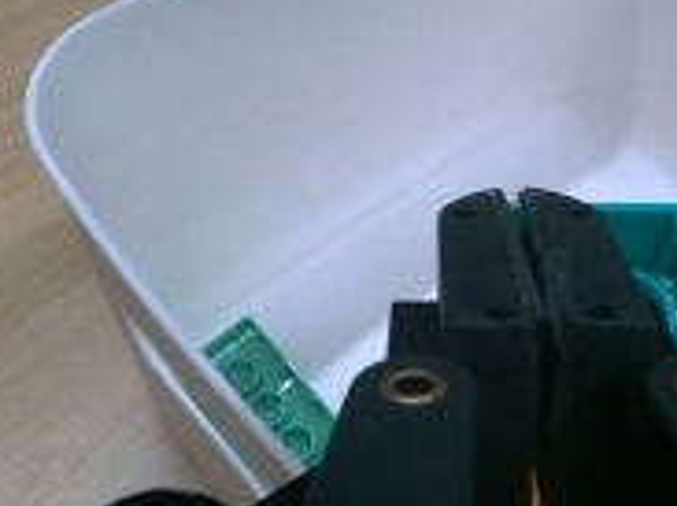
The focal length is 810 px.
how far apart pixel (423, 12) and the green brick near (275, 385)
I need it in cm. About 14.0 cm apart.
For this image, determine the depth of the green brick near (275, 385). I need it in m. Depth: 0.275 m.
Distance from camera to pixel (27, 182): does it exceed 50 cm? No.
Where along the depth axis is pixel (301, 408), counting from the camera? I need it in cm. That's 27.1 cm.
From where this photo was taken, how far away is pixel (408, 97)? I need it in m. The camera is 0.314 m from pixel (408, 97).
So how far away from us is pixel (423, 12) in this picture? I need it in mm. It's about 281 mm away.
